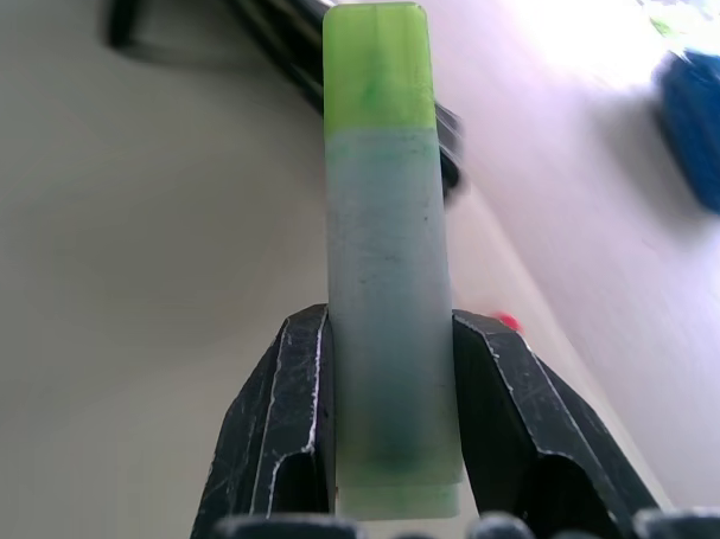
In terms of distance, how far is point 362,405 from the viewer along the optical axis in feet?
0.270

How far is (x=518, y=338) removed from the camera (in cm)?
7.6

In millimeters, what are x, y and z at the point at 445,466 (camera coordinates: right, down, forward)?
(15, 34, 81)

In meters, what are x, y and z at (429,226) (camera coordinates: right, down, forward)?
(0.013, -0.008, 0.090)

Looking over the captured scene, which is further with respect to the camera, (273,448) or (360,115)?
(360,115)

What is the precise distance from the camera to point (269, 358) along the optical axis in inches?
2.85

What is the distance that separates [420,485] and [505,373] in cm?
2.9

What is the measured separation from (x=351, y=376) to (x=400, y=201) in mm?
34

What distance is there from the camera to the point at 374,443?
8.2 centimetres

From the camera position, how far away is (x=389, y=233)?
8.8 centimetres

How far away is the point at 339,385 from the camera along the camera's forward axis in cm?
8.4

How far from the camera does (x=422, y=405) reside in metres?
0.082

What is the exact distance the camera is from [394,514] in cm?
8.3

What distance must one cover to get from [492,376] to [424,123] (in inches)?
2.02

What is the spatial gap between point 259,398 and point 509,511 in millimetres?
37

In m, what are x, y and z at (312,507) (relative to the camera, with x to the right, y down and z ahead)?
(-0.006, 0.031, 0.060)

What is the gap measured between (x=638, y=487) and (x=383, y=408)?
0.039m

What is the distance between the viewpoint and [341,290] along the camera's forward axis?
8.7 cm

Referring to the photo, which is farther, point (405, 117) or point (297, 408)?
point (405, 117)

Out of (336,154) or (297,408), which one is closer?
(297,408)
